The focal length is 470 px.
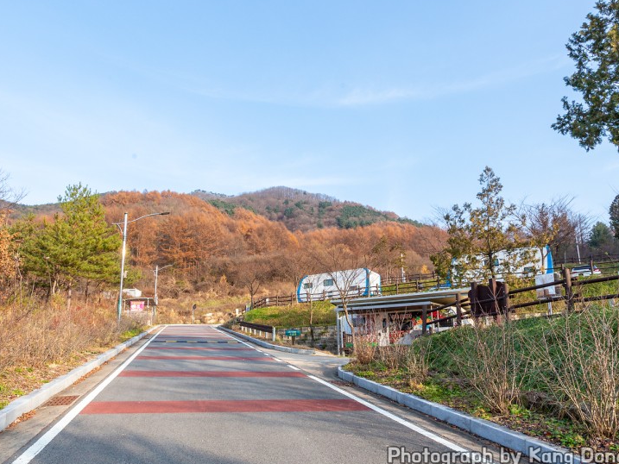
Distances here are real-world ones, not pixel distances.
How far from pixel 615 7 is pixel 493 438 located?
17.8 m

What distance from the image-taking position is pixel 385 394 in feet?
28.3

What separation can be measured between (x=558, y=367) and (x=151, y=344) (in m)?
18.8

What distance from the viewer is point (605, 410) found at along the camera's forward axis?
5019mm

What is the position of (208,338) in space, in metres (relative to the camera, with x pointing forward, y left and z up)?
(28.33, 6.17, -6.46)

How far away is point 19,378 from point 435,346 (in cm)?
894

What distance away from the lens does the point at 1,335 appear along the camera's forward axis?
8054mm

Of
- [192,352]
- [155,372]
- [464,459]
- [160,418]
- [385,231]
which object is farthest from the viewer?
[385,231]

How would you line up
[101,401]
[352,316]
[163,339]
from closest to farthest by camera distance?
1. [101,401]
2. [163,339]
3. [352,316]

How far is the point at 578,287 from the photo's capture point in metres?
9.58

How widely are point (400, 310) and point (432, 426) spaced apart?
27001 millimetres

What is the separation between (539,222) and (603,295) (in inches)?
1230

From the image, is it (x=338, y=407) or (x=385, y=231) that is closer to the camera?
(x=338, y=407)

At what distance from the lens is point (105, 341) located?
17.8m

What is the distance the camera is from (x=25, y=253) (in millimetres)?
35336

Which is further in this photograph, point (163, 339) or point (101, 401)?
point (163, 339)

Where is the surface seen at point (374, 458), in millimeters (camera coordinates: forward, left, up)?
(4767, -637, -2250)

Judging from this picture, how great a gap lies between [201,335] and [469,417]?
27475mm

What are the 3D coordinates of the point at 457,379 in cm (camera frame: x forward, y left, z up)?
(862, -264, -265)

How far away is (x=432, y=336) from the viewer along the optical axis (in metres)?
12.3

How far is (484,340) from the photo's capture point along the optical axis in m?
8.48

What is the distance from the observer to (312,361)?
1555cm

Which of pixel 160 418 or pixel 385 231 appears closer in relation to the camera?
pixel 160 418
